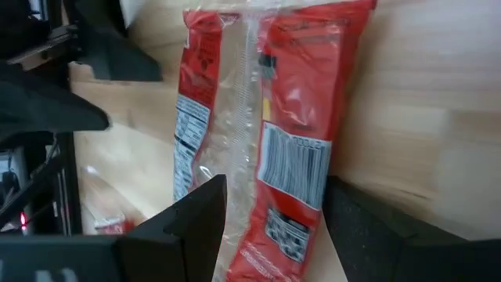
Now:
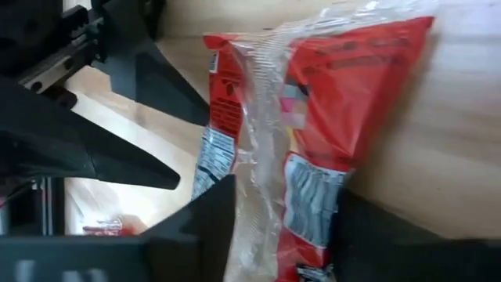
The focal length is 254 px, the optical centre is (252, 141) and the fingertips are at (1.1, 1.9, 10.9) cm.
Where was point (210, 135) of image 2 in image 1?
[183, 102]
